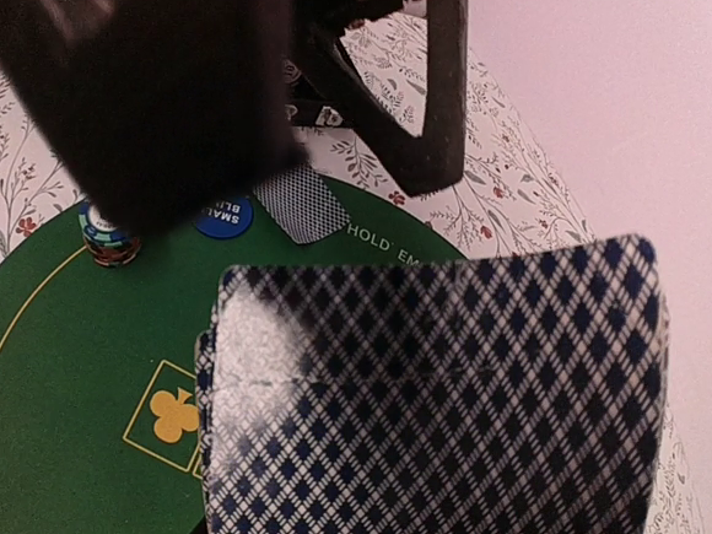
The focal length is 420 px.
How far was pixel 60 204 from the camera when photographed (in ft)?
0.806

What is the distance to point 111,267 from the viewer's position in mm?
241

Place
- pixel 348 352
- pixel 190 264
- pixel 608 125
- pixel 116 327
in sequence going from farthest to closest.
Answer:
1. pixel 608 125
2. pixel 190 264
3. pixel 116 327
4. pixel 348 352

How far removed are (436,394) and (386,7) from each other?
0.365 feet

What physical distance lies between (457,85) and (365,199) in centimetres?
26.9

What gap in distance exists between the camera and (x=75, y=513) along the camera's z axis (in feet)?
0.544

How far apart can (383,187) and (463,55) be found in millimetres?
291

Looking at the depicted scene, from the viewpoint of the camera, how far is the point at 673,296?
430mm

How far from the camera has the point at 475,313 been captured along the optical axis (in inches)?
2.04

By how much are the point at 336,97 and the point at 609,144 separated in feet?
1.741

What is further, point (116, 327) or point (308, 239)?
point (308, 239)

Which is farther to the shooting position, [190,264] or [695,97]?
[695,97]

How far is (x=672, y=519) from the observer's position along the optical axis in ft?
1.129

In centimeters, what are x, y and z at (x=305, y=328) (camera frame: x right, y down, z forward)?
(-0.7, 0.9, 5.8)

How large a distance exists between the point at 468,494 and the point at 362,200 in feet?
1.065

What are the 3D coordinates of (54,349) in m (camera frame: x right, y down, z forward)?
(-0.181, 0.049, 0.203)

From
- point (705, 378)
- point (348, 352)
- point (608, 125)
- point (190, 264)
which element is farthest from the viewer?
point (608, 125)

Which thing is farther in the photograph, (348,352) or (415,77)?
(415,77)

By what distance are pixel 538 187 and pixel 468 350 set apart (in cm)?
52.7

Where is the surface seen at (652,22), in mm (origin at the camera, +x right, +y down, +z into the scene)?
(386, -320, 384)

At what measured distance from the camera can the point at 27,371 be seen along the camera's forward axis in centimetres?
18.9

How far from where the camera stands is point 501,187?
1.545ft

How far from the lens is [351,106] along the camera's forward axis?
0.107 metres
